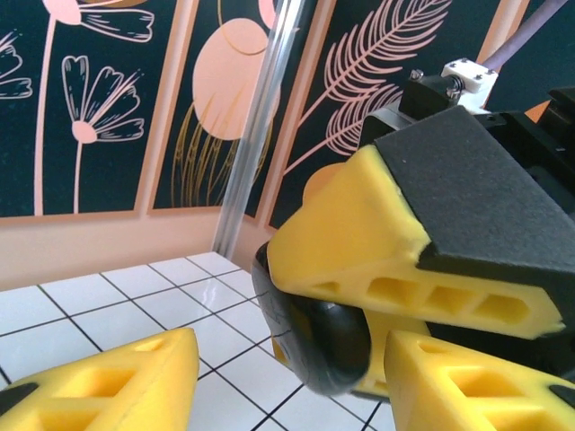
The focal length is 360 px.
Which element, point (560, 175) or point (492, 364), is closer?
point (492, 364)

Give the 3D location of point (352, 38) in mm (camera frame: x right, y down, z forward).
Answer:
(138, -369, 727)

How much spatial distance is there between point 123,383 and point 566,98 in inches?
5.42

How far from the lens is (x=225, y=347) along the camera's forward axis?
0.549m

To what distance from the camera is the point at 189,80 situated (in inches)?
26.02

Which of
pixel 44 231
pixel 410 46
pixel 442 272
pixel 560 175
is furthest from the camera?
pixel 410 46

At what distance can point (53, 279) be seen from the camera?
587mm

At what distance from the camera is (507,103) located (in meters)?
0.600

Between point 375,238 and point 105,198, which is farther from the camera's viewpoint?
point 105,198

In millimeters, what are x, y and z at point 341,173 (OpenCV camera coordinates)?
(14, -11, 88)

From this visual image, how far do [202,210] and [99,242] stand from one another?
0.251 m

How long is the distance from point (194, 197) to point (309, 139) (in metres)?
0.287

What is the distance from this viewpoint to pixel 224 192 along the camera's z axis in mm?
872

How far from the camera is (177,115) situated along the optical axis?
67.0cm

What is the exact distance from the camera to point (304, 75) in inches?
31.04

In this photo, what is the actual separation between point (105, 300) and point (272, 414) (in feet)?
1.047

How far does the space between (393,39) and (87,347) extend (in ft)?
2.411

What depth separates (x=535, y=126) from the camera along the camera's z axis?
103 millimetres

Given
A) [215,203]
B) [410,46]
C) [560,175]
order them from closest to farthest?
[560,175]
[410,46]
[215,203]

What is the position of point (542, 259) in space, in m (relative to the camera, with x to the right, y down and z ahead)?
(0.047, 0.008, 0.064)

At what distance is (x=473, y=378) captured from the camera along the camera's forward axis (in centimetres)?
7.0

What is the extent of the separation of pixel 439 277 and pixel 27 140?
0.576 m
